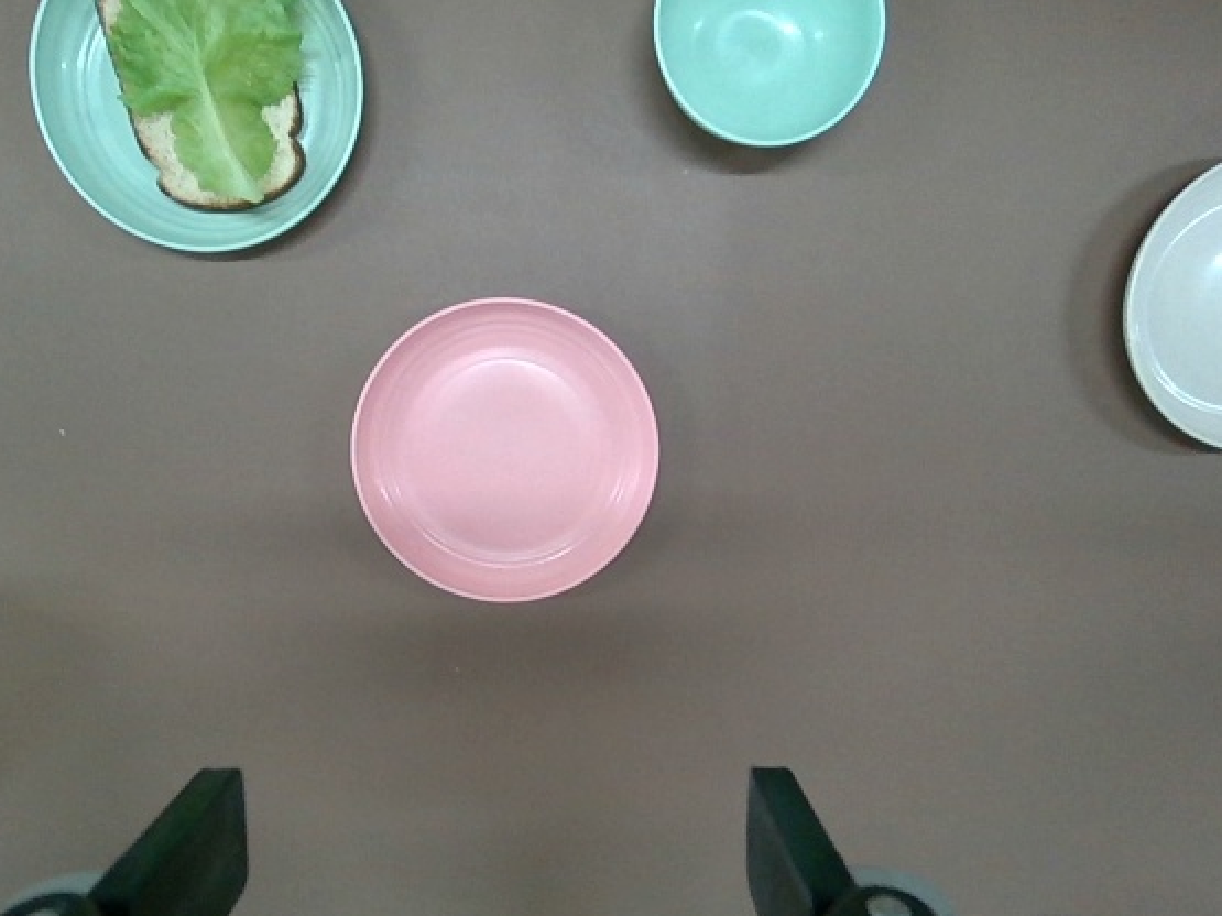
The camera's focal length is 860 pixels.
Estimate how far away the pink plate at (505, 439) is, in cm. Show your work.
Actual span ≈ 19.7 cm
Edges: (353, 449), (657, 449)
Apparent span = 657 - 353 = 304 px
Depth = focal length × actual span / apparent span = 860 × 19.7 / 304 = 55.7 cm
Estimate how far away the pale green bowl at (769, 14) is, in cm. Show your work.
Actual span ≈ 13.4 cm
Edges: (655, 37), (884, 37)
Apparent span = 884 - 655 = 229 px
Depth = focal length × actual span / apparent span = 860 × 13.4 / 229 = 50.3 cm
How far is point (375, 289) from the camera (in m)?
0.56
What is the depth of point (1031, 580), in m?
0.60
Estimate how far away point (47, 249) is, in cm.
55.2
